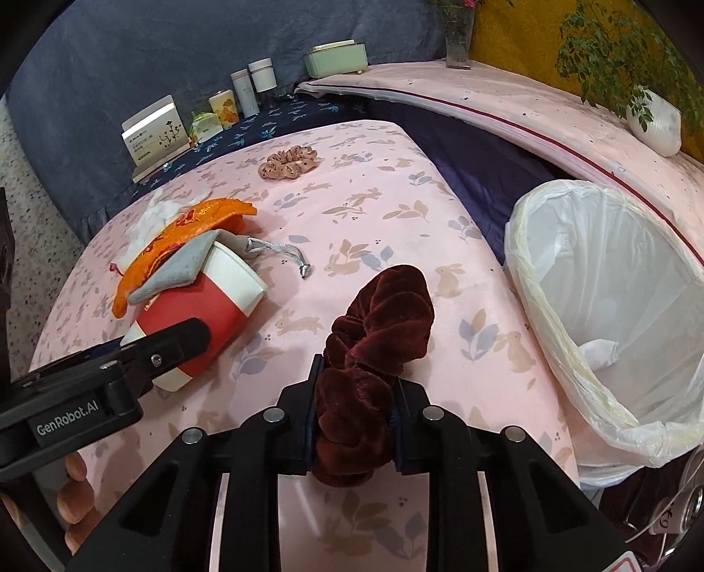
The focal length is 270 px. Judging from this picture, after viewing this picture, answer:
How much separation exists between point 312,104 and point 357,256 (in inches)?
31.35

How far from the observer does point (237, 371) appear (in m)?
0.14

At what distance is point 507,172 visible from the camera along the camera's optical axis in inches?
17.38

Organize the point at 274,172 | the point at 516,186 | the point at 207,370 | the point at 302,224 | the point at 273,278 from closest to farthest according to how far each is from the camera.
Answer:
the point at 207,370 < the point at 273,278 < the point at 302,224 < the point at 274,172 < the point at 516,186

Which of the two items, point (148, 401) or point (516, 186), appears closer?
point (148, 401)

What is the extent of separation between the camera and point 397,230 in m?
0.19

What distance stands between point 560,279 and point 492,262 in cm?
19.0

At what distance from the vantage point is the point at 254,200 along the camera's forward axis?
0.26 meters

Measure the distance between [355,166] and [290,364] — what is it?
21.4 cm

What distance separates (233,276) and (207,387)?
68 millimetres

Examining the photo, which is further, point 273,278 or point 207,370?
point 273,278

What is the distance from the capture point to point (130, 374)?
75 mm

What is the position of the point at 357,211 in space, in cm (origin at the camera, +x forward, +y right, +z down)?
(21.3, 0.3, -6.8)

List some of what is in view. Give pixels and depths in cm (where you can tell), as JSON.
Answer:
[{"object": "dark red velvet scrunchie", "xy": [374, 348], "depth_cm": 9.3}, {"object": "white-lined trash bin", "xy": [616, 308]}]

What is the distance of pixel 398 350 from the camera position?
0.09 meters

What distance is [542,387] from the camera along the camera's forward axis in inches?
4.06

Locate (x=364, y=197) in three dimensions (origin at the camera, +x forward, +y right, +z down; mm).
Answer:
(223, 9, -84)

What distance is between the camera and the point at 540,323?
0.11m
